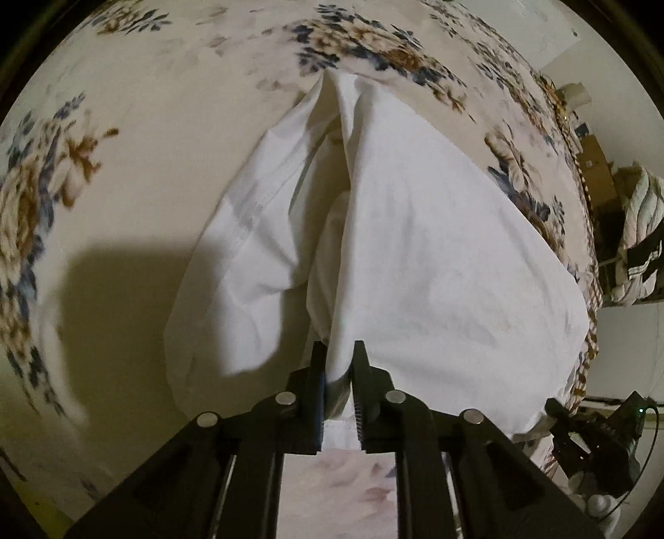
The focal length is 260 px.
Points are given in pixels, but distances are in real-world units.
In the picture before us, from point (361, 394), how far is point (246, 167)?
0.124 m

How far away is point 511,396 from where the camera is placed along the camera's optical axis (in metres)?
0.170

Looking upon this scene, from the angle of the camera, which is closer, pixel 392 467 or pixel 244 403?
pixel 244 403

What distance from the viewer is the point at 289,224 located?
126 millimetres

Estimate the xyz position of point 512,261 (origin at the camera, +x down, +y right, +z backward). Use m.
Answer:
(-0.017, 0.149, -0.174)

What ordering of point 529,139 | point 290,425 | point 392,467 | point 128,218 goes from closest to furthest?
1. point 290,425
2. point 128,218
3. point 392,467
4. point 529,139

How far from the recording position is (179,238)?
110 mm

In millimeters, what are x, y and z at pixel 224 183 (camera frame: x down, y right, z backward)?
(-52, -59, -120)

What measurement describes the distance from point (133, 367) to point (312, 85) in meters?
0.213

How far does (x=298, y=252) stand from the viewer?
12.6 centimetres

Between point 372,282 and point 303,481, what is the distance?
0.126 meters

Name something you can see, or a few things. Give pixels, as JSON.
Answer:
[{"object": "floral bedspread", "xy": [137, 137]}]

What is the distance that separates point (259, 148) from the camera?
0.413 ft

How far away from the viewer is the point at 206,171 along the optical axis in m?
0.117

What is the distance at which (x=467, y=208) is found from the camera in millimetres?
161

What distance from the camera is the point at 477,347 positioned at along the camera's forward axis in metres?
0.158

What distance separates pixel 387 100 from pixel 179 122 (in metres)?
0.130

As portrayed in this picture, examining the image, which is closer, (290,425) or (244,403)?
(290,425)
